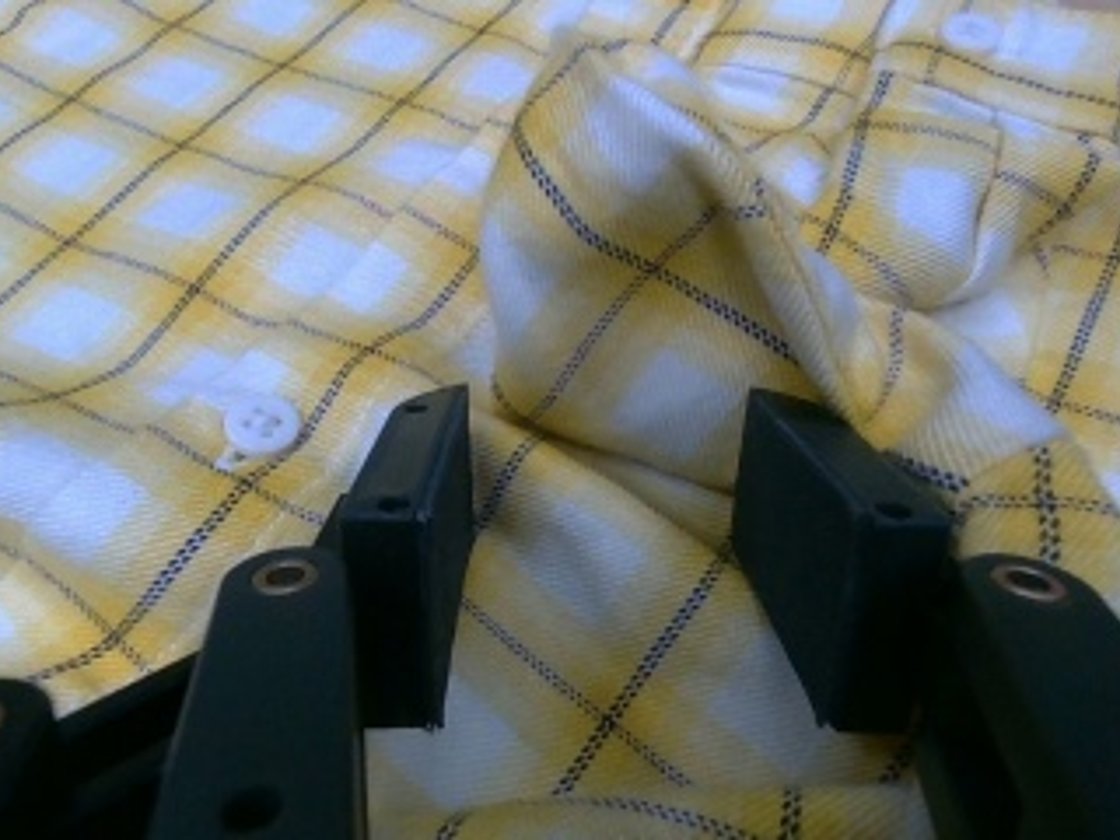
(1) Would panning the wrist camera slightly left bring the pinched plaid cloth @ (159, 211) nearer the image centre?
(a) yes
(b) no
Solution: a
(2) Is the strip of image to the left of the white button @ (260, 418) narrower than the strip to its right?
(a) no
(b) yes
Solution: b
